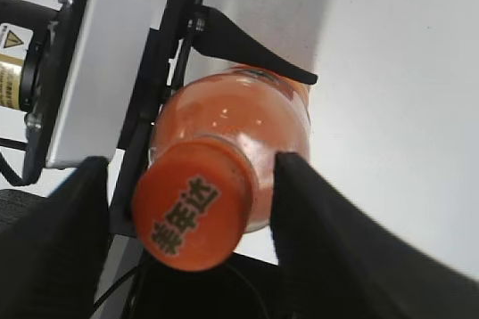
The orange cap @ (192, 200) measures 2.8 cm across.
